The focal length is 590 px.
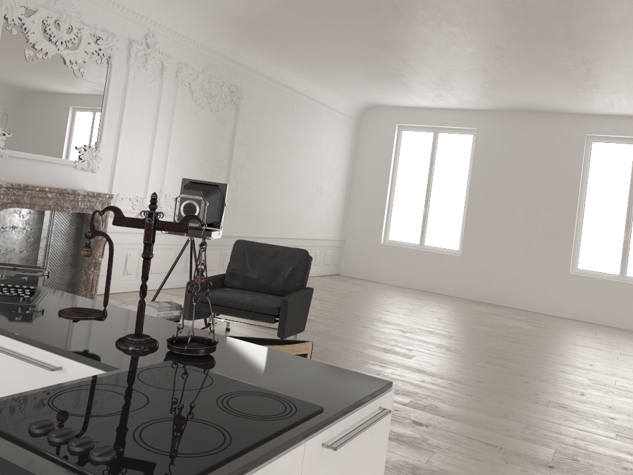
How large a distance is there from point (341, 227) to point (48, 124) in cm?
766

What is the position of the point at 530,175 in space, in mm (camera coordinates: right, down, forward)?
(4176, -1211, 11369)

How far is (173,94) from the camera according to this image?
7.79 meters

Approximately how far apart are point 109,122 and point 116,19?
1.22 metres

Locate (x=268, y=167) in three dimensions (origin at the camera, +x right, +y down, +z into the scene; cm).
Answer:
(-83, -121, 1009)

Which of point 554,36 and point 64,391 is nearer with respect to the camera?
point 64,391

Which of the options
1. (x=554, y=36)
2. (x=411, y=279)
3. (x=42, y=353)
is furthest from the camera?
(x=411, y=279)

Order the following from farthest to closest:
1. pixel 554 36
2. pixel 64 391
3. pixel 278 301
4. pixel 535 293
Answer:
pixel 535 293, pixel 554 36, pixel 278 301, pixel 64 391

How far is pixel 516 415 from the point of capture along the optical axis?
471 cm

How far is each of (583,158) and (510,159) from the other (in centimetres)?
131

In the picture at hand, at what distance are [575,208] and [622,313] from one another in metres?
2.02

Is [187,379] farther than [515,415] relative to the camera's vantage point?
No

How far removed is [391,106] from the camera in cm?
1269

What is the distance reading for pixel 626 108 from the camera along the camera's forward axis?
10.0 meters

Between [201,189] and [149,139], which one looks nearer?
[201,189]

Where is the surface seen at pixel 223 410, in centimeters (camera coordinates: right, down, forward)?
(-22, 40, 141)

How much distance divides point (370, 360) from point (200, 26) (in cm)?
504

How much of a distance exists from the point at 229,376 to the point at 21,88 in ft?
17.6

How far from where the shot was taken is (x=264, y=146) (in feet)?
32.5

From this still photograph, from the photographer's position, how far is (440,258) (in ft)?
40.0

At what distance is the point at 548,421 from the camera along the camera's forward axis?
4.67 meters

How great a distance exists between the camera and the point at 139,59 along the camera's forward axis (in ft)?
23.5

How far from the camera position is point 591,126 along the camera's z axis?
35.7 feet
